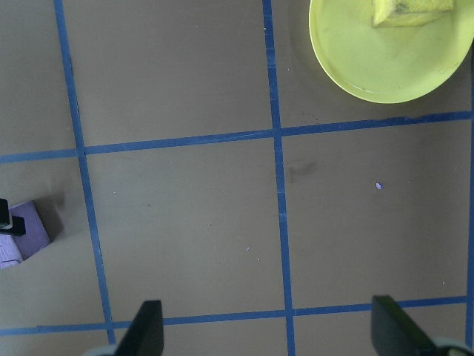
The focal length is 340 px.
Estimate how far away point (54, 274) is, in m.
0.460
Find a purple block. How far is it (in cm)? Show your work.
Position in the image: (35, 240)
Edges: (16, 205), (37, 252)
Span in the image = sqrt((37 - 16)^2 + (252 - 205)^2) = 51 px
Physical span: about 6.1 cm
Distance = focal length * physical span / span in the image = 340 * 6.1 / 51 = 40.7 cm
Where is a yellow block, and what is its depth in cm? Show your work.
Position in the image: (390, 12)
Edges: (373, 13), (443, 13)
Span in the image = 443 - 373 = 70 px
Physical span: about 7.0 cm
Distance = focal length * physical span / span in the image = 340 * 7.0 / 70 = 34.0 cm
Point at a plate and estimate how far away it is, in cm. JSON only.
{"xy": [382, 64], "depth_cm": 39.7}
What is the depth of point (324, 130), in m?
0.416
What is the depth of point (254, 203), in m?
0.435
